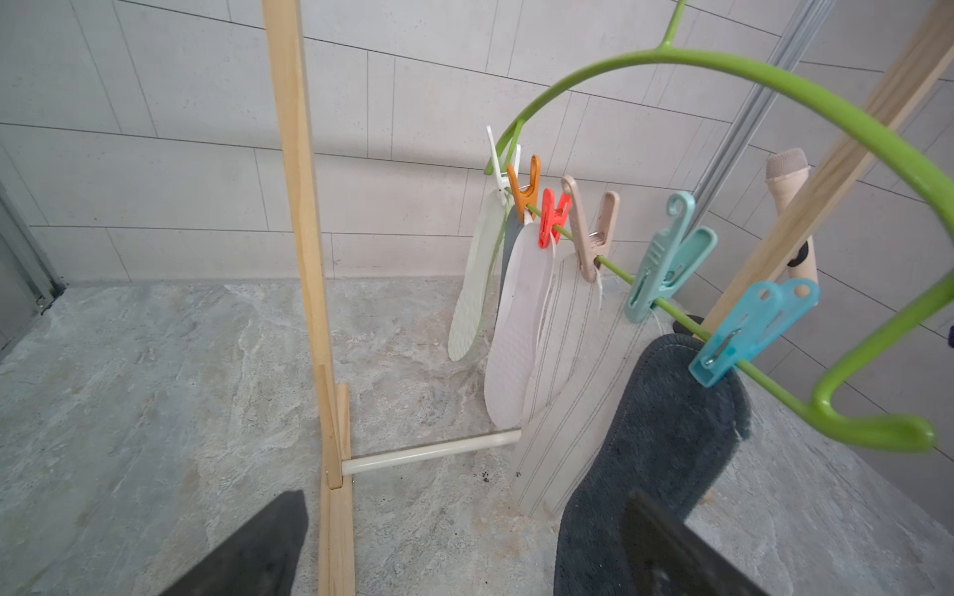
As shown by the wrist cam, the gripper reaches the light blue peg at (748, 330) in aim by moving up.
The gripper's remaining advance to be level with the shoe insoles at (567, 361) is 165 mm.
Seen from the wrist camera, the grey felt insole at (666, 428) is offset from the fingertips by 115 mm to the right.
To center on the shoe insoles at (567, 361), the arm must translate right.
The left/right gap between the gripper fingers and the white insole at (516, 320) measures 54 mm to the right.
The white insole at (516, 320) is at a depth of 337 mm.
